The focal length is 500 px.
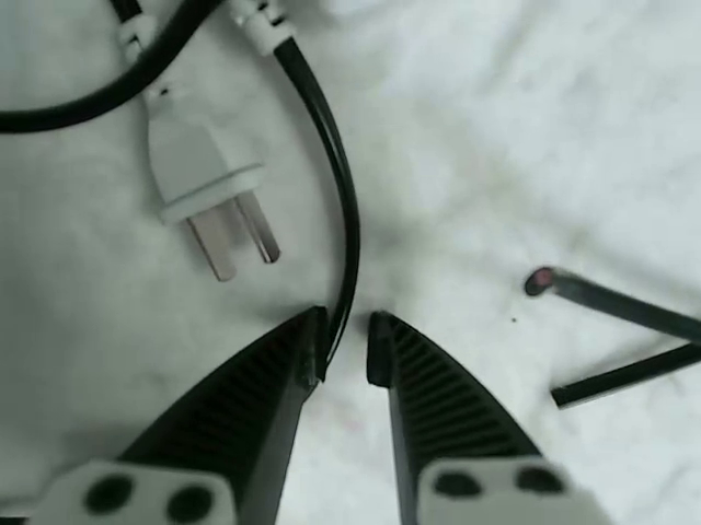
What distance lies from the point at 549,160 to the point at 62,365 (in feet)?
0.41

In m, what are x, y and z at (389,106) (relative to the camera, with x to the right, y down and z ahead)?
(0.009, -0.031, 0.102)

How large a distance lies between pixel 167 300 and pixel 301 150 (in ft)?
0.16

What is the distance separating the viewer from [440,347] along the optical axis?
0.11 metres

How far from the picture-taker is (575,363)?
0.401ft

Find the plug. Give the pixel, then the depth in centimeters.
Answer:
(203, 164), 9.9 centimeters

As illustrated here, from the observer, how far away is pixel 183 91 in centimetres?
9.8

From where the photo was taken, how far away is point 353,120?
103 millimetres

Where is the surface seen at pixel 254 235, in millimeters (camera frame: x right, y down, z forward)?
(-19, -5, 108)

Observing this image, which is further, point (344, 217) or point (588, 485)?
point (588, 485)

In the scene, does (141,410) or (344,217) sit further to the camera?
(141,410)

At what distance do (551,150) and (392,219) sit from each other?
0.04 metres

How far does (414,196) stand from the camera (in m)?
0.11

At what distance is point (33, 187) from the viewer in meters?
0.11

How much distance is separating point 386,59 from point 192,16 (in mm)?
38

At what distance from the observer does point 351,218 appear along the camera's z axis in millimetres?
108

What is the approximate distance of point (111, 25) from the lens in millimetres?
99

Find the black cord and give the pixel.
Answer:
[348, 202]
